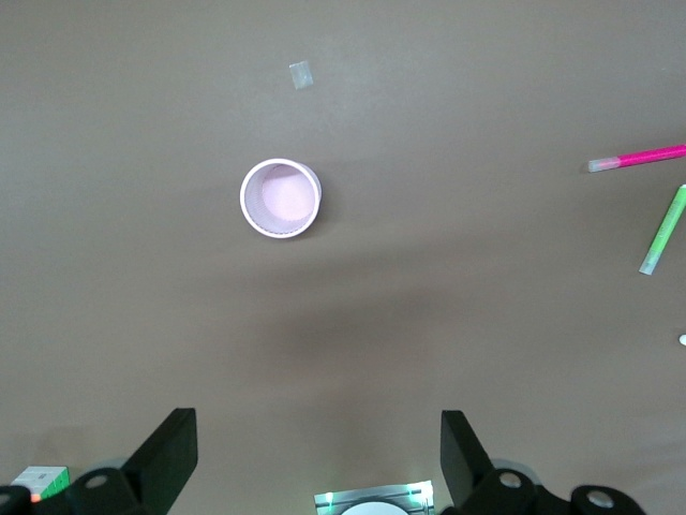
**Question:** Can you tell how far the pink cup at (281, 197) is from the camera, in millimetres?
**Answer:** 566

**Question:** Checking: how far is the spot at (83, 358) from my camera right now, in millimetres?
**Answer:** 632

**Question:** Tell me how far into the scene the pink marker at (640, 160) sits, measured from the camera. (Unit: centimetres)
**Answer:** 55.5

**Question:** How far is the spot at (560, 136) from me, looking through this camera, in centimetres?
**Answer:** 55.0

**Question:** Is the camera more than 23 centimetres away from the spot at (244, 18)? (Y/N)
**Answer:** Y

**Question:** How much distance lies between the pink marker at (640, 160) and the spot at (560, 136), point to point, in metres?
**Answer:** 0.115

